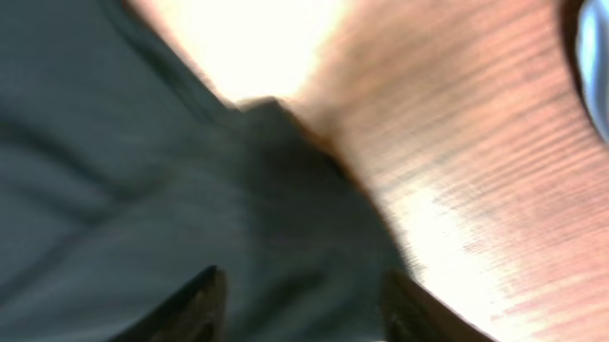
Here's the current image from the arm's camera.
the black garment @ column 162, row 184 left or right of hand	left
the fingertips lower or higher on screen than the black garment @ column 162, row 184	lower
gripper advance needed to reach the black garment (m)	0.060
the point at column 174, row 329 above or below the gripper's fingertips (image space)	below
